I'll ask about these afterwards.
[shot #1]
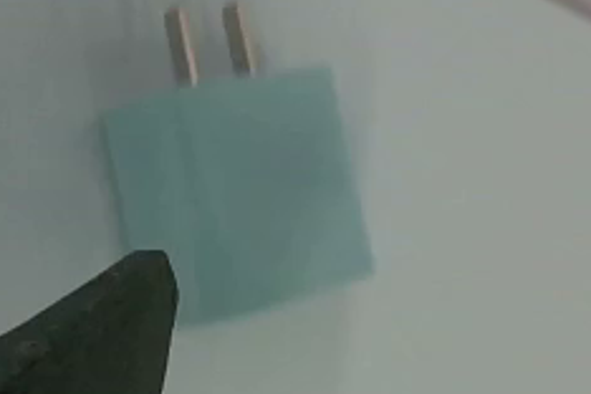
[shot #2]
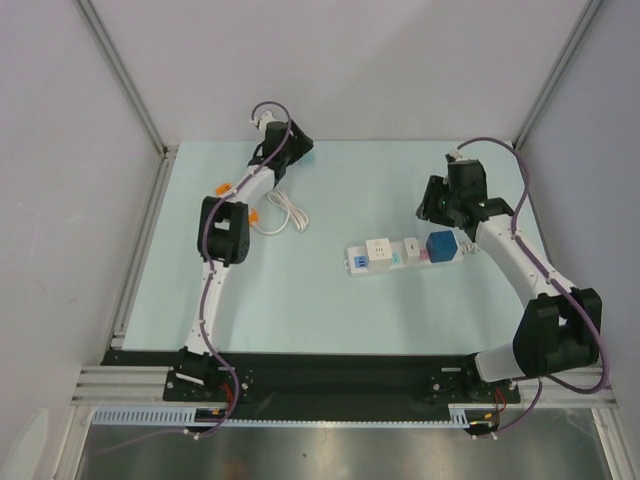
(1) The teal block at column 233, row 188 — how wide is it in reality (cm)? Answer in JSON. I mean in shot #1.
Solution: {"estimate_cm": 4.4}
